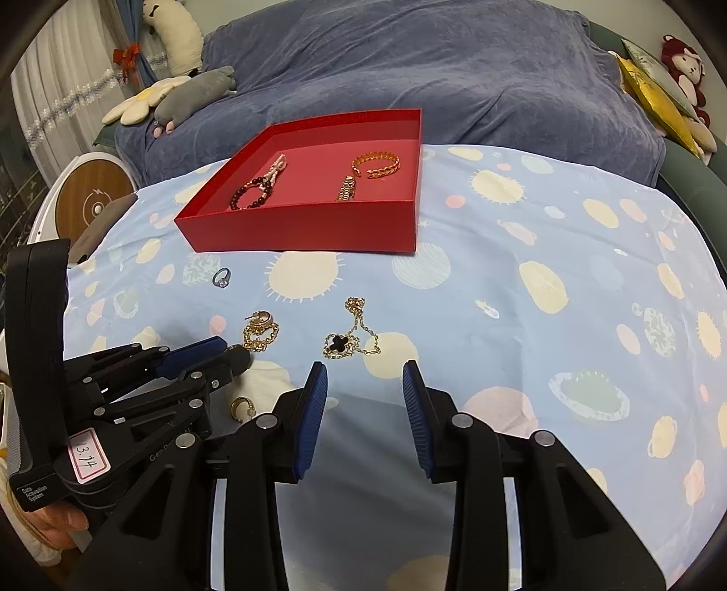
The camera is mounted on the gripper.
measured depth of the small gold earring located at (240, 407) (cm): 16.0
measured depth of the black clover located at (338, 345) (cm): 18.1
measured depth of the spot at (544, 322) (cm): 16.7
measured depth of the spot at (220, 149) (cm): 79.9
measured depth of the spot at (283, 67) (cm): 89.3
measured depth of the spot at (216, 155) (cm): 81.3
